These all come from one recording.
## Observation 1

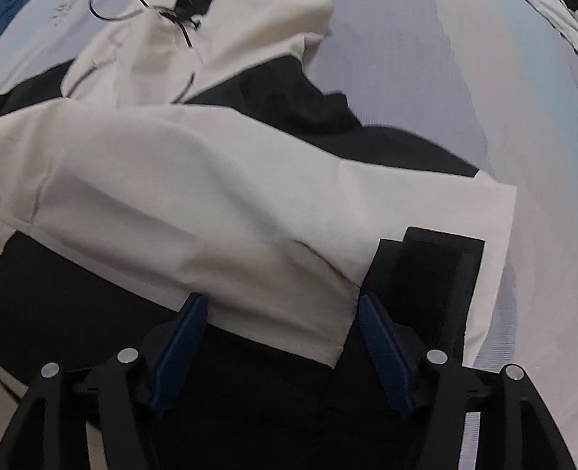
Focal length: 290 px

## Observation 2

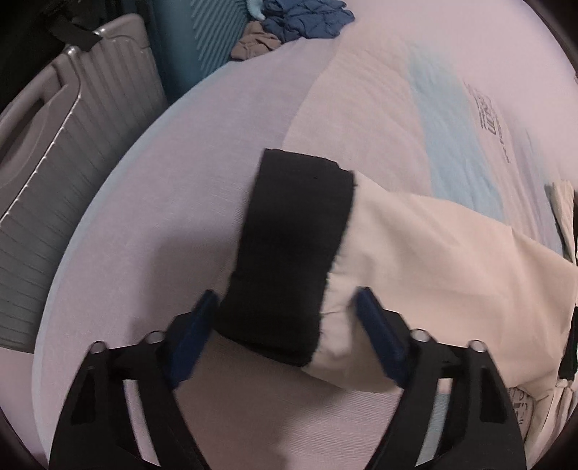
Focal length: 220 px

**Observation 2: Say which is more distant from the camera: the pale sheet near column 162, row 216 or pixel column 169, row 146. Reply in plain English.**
Measured from the camera, the farther of the pale sheet near column 162, row 216 and pixel column 169, row 146 is pixel column 169, row 146.

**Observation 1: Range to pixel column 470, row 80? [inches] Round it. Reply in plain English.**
From where the picture was taken, pixel column 470, row 80 is about 8 inches away.

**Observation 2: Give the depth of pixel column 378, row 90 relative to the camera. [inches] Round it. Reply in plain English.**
From where the picture was taken, pixel column 378, row 90 is about 10 inches away.

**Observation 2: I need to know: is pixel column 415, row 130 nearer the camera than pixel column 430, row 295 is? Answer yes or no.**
no

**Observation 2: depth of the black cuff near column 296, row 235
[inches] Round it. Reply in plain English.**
The camera sees the black cuff near column 296, row 235 at a depth of 4 inches.

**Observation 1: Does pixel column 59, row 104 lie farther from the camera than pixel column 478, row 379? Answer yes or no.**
yes

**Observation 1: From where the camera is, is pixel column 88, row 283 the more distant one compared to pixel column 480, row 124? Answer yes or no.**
no

